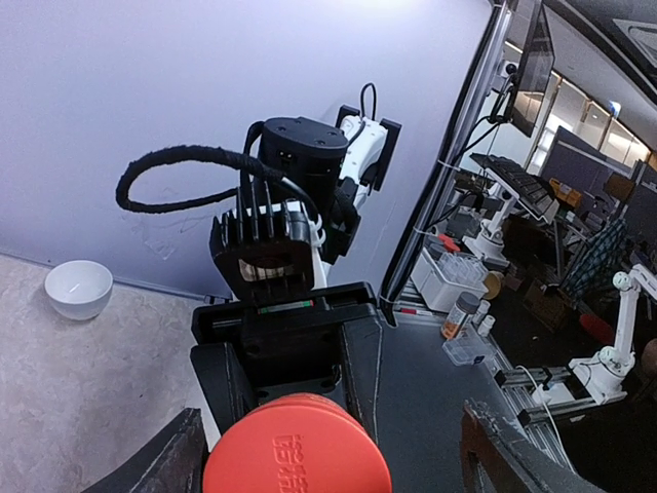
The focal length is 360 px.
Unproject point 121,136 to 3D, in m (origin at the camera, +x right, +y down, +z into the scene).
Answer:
(-0.374, -0.199, 0.558)

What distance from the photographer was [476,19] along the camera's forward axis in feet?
1.786

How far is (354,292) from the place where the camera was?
0.191m

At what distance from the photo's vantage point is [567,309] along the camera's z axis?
99.77 inches

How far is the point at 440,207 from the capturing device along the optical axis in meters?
0.696

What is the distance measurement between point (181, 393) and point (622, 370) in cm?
96.0

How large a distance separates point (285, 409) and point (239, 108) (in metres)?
0.581

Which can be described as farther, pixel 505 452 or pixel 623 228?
pixel 623 228

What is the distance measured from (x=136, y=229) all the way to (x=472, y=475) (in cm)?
71.4

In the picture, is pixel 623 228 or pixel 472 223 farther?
pixel 623 228

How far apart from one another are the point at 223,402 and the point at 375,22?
0.607 m

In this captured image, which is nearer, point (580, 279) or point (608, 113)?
point (580, 279)

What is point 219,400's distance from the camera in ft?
0.491

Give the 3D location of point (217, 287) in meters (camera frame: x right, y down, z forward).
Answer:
(-0.238, 0.084, 0.740)

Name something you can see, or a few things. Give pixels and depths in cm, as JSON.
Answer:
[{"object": "white bowl", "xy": [79, 288], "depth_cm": 51.8}]

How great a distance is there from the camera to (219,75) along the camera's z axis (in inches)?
21.31

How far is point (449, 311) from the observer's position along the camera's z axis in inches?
33.53

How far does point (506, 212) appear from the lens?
1.196m
